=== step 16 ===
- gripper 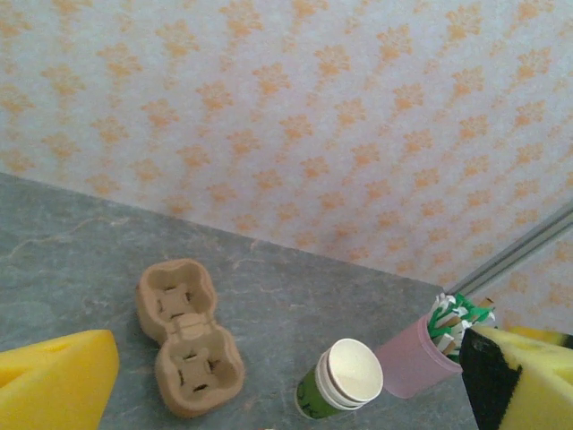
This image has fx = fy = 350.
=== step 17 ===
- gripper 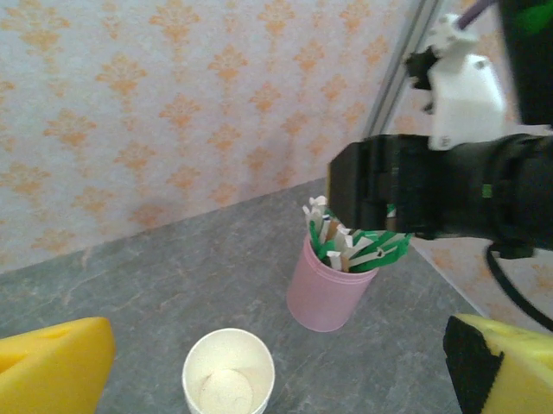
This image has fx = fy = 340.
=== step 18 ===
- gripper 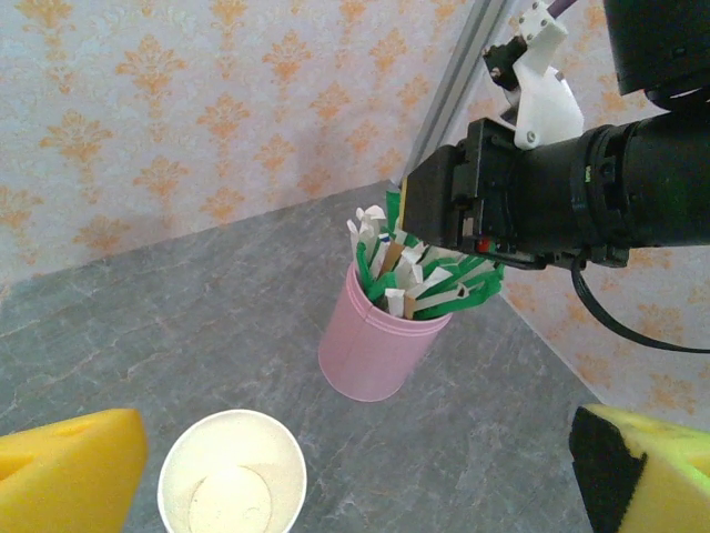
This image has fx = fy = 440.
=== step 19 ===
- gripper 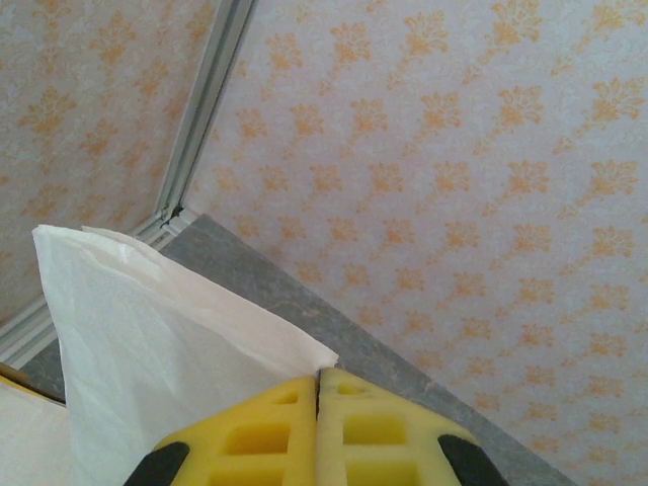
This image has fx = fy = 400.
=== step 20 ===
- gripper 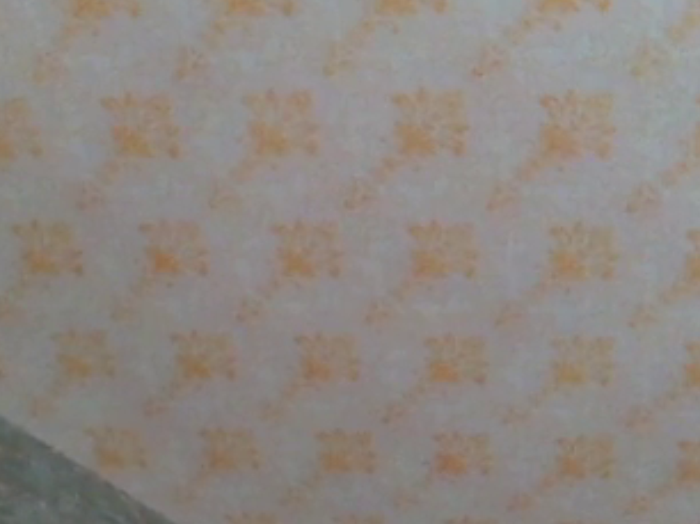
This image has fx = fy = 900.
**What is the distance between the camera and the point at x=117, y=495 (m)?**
0.744 m.

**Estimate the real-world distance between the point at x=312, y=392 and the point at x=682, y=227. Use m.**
0.291 m.

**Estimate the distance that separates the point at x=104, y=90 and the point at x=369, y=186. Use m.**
0.186 m.

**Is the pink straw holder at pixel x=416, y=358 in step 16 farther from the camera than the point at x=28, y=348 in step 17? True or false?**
True.

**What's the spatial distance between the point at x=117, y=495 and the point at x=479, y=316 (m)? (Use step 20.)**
0.341 m.

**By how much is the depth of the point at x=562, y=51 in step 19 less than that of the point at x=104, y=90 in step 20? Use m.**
0.153 m.

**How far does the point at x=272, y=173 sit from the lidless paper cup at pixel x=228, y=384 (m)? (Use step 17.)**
0.406 m.

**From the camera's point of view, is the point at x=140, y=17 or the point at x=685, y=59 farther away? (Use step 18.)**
The point at x=140, y=17.

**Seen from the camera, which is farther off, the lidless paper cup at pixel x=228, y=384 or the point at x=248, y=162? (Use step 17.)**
The point at x=248, y=162.

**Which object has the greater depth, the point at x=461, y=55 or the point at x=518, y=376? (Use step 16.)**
The point at x=461, y=55.

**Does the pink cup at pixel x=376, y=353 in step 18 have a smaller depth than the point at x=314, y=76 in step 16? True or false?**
True.

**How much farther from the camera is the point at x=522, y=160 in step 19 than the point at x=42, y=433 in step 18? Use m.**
0.426 m.

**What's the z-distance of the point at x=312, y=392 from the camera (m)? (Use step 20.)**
0.700 m.

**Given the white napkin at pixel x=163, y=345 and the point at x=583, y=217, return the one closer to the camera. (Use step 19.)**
The white napkin at pixel x=163, y=345.

